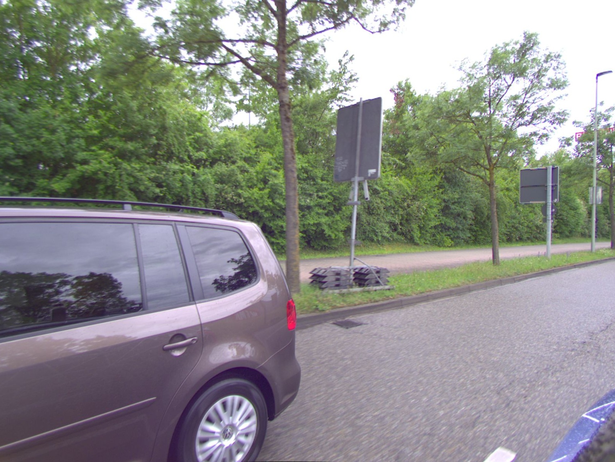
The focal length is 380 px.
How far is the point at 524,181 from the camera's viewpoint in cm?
1799

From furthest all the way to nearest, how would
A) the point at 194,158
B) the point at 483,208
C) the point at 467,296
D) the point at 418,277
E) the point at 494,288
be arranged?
1. the point at 483,208
2. the point at 194,158
3. the point at 494,288
4. the point at 418,277
5. the point at 467,296

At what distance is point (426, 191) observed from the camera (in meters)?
25.0

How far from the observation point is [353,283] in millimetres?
8063

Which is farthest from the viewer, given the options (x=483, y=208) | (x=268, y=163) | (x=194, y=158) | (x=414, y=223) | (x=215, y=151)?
(x=483, y=208)

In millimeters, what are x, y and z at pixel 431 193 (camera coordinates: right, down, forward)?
(8130, -2348, 25551)

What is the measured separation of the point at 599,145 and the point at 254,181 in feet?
69.1

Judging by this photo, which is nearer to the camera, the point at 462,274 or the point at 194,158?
the point at 462,274

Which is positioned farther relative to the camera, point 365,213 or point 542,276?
point 365,213

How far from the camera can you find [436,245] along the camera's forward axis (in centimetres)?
2539

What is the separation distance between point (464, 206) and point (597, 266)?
35.2 ft

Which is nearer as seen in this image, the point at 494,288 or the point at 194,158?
the point at 494,288

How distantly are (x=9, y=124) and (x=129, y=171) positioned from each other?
3.36 metres

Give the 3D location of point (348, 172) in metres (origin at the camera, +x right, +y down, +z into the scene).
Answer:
(0.88, -1.23, 8.33)

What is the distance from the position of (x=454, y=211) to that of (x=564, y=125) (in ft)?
50.6

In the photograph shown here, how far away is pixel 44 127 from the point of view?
10.1 m

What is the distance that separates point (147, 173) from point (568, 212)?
45.5 meters

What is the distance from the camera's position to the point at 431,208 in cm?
2468

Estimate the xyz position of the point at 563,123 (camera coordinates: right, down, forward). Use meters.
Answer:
(7.90, -3.22, 12.20)

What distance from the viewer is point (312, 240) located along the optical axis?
60.2ft

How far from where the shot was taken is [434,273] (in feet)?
35.5

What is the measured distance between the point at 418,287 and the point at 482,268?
413 cm

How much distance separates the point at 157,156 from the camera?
13.6m
